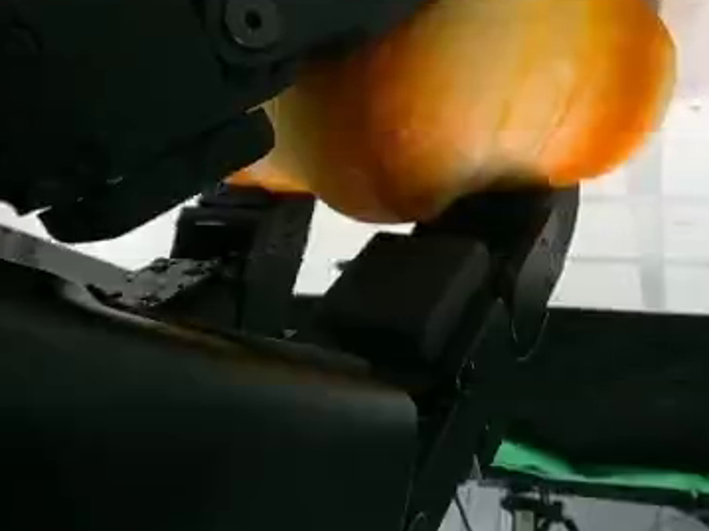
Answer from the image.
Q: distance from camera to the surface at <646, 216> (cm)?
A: 27.7 cm
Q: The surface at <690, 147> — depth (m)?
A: 0.208 m
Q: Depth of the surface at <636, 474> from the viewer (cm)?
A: 74.6 cm
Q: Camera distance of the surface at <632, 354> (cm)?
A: 74.9 cm
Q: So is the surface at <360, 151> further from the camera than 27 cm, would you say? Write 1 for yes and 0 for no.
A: 0
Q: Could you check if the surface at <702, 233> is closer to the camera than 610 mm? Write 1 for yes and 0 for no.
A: 1
